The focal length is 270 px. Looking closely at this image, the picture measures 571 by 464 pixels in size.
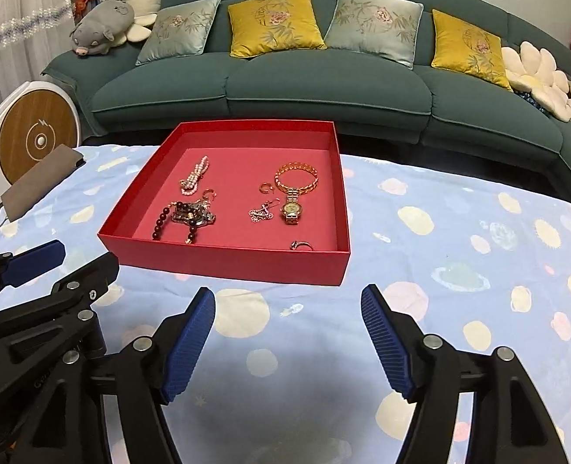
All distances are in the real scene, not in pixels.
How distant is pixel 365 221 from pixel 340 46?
107.5 centimetres

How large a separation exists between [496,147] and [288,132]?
2.839 ft

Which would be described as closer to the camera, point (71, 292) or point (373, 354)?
point (71, 292)

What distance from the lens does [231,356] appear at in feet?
0.652

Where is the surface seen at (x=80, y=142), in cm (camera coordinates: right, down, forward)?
(-99.3, -41.7, 96.8)

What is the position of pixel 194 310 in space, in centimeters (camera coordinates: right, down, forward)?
(-3.3, 2.9, 9.2)

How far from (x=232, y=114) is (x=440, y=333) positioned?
0.919 metres

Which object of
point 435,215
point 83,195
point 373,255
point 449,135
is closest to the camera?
point 373,255

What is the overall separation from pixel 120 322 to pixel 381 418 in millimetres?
241

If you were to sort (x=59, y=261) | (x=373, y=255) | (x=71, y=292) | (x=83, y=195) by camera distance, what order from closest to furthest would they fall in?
(x=71, y=292), (x=59, y=261), (x=373, y=255), (x=83, y=195)

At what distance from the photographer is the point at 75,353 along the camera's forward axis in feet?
0.202

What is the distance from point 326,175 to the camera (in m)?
0.354

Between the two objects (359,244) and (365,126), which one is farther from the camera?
(365,126)

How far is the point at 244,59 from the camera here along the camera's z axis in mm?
969

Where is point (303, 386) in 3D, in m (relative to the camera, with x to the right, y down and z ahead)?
(0.013, 0.118, 0.181)

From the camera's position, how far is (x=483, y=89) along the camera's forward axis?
0.730m

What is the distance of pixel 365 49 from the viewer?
3.091 ft

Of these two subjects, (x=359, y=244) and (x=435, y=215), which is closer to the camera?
(x=359, y=244)

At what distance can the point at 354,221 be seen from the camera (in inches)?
11.72

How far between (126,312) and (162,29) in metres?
1.436

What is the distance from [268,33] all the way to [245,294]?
1150mm

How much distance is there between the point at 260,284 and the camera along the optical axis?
0.805 feet

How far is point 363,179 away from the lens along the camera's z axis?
34.9 cm
